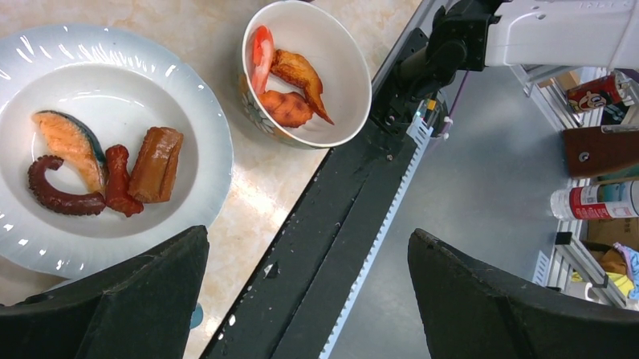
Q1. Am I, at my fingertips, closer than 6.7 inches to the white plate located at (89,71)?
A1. No

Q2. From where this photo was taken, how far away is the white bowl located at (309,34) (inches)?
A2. Approximately 15.5 inches.

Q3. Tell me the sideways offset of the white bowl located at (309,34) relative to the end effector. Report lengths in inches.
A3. 0.2 inches to the right or so.

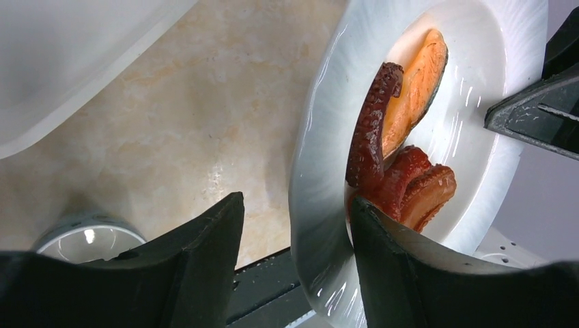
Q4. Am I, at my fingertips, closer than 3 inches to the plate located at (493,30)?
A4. No

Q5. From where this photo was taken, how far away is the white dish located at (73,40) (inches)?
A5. Approximately 10.2 inches.

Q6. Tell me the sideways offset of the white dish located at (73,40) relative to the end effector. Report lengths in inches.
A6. 7.8 inches to the left or so.

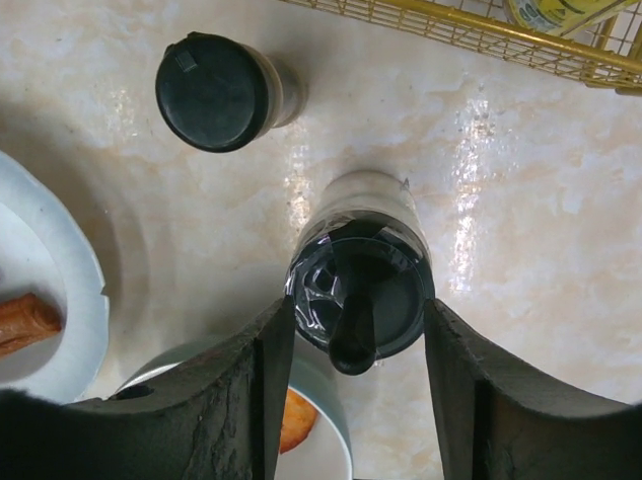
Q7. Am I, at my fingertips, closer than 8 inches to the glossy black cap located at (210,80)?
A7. Yes

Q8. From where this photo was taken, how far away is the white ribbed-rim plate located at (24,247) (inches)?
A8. Approximately 11.1 inches.

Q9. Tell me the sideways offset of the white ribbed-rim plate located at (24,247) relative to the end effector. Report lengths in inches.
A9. 8.7 inches to the left or so.

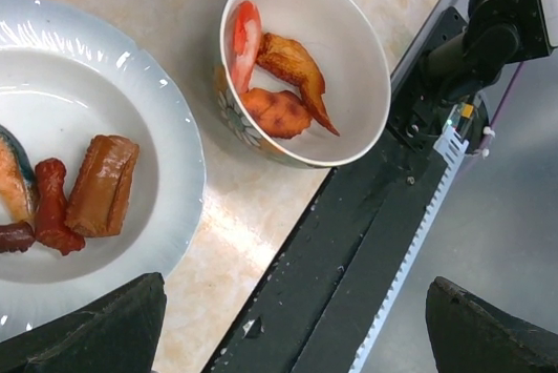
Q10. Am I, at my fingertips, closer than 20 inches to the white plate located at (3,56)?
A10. Yes

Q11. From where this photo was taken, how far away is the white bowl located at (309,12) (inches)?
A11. Approximately 15.1 inches.

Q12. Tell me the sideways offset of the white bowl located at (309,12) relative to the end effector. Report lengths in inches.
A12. 0.6 inches to the right or so.

